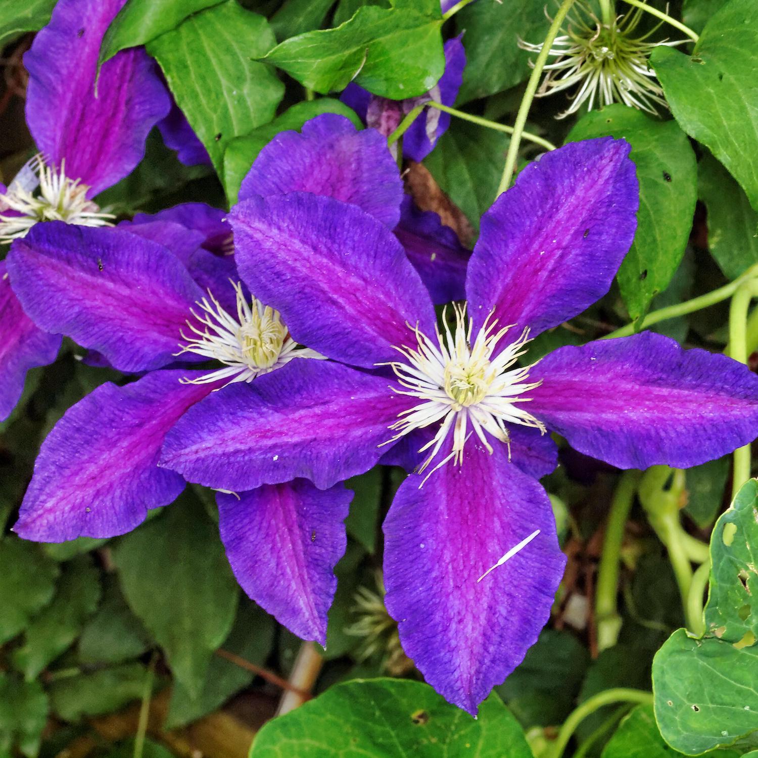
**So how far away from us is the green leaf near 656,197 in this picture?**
25.6 cm

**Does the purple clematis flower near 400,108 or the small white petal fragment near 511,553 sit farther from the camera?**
the purple clematis flower

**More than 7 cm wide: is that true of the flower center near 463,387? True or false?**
false

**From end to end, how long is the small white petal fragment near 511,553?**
1.6 cm

